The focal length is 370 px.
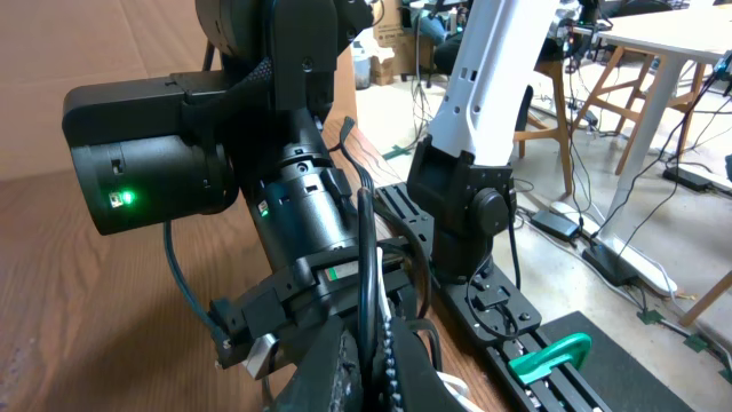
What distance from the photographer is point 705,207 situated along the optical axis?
74.36 inches

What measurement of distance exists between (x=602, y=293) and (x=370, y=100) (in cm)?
275.2

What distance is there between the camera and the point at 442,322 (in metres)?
0.387

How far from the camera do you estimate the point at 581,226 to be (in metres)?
1.789

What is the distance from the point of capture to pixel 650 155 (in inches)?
91.45

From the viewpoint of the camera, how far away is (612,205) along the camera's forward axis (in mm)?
1653

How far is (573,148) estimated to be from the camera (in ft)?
8.280

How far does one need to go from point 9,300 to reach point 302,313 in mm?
492

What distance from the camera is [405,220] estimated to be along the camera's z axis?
0.497 m

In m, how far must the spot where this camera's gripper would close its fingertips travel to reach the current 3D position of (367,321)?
0.010

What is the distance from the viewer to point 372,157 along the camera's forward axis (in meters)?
0.716

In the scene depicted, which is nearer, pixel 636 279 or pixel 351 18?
pixel 351 18

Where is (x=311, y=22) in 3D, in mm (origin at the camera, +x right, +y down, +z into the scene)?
(-24, -79, 158)

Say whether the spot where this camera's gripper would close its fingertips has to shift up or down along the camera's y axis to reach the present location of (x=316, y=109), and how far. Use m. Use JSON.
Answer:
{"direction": "up", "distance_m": 0.083}

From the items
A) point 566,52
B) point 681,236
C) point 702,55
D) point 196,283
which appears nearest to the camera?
point 196,283

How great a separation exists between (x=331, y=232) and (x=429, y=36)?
3.506 meters

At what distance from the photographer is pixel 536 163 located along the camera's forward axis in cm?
239.3

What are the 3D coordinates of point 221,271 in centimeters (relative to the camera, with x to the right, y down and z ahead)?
(-18.6, 8.2, 46.7)

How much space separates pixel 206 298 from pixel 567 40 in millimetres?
1693

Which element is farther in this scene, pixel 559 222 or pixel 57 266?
pixel 559 222

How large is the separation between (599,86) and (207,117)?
3017mm

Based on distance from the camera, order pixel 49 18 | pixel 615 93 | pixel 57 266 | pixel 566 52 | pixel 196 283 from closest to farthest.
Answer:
1. pixel 196 283
2. pixel 57 266
3. pixel 49 18
4. pixel 566 52
5. pixel 615 93

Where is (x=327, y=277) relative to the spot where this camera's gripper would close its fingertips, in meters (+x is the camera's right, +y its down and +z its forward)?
(-0.017, -0.002, 0.069)

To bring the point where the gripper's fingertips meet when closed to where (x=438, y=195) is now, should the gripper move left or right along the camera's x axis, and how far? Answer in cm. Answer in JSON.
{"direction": "right", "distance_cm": 6.3}

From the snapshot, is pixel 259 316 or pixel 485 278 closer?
pixel 259 316

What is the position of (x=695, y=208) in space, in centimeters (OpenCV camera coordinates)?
(167.7, 1.2, 188.4)

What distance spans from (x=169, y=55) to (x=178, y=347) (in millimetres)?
548
